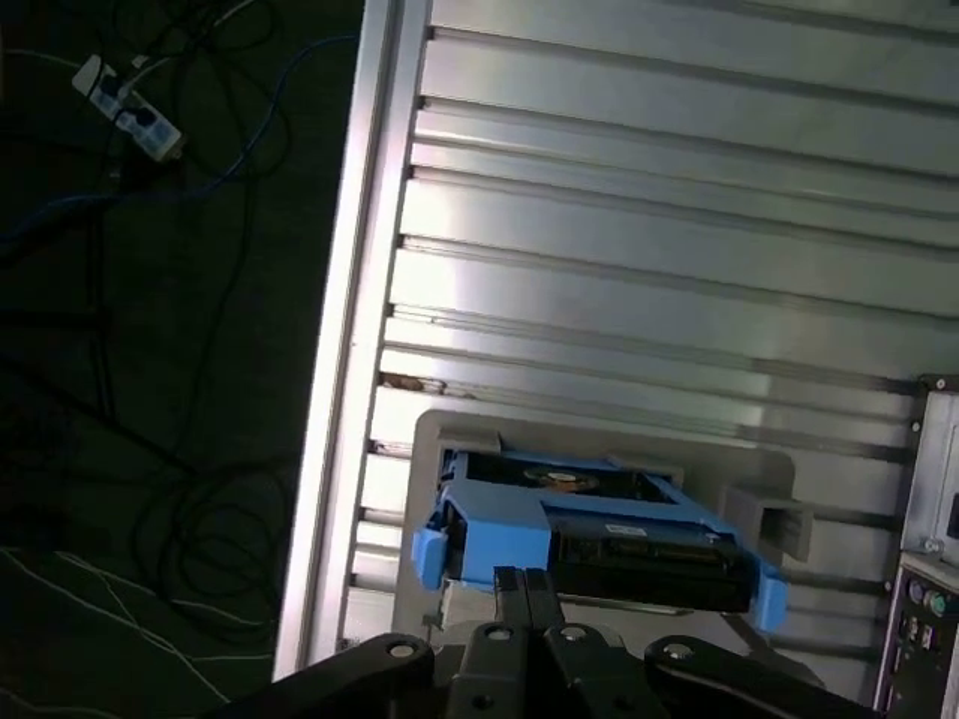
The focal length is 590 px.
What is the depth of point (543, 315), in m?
0.341
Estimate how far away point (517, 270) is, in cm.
34.0
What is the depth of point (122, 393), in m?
1.169
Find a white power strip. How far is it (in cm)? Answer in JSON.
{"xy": [135, 116], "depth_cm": 112.3}
